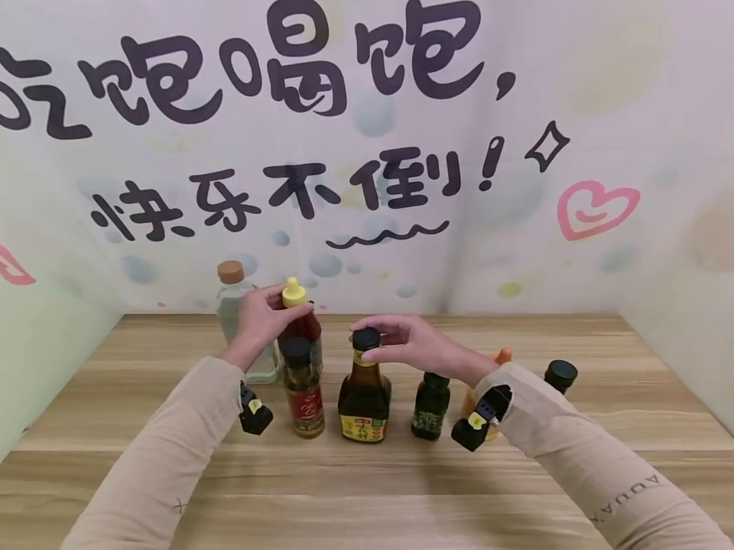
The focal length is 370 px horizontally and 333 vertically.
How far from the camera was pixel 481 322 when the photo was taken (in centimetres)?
76.1

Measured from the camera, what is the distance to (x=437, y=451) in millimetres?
505

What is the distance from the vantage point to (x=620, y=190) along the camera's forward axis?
591 millimetres

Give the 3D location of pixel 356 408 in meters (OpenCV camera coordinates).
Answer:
(-0.013, 0.185, 0.454)

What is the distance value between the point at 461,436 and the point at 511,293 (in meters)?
0.411

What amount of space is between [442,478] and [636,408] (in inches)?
13.53

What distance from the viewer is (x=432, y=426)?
0.489 meters

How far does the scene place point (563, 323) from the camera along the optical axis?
0.744 meters

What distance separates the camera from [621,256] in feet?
2.108

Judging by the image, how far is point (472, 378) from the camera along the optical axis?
1.275ft

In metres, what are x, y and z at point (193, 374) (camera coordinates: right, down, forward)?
(-0.163, 0.104, 0.337)

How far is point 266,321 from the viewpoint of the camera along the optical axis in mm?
422

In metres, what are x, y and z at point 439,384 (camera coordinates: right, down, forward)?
(0.089, 0.150, 0.455)

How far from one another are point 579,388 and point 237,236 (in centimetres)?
63.9

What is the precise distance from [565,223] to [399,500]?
20.69 inches

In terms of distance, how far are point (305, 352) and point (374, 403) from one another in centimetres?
12.1

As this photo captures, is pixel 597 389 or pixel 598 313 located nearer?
pixel 597 389

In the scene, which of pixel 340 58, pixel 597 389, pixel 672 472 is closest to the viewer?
pixel 340 58

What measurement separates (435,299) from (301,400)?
1.197 ft

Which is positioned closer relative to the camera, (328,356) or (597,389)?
(597,389)

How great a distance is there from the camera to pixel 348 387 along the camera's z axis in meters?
0.452

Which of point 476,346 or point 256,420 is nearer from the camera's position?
point 256,420

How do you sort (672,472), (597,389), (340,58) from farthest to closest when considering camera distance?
(597,389), (672,472), (340,58)
